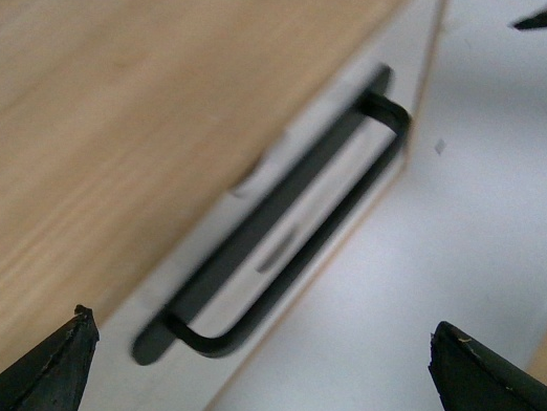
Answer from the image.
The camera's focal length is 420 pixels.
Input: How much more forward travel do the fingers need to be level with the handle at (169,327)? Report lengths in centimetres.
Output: The handle at (169,327): 6.5 cm.
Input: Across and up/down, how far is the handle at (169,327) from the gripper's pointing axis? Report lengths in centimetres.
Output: Move 3.1 cm left and 6.4 cm down.
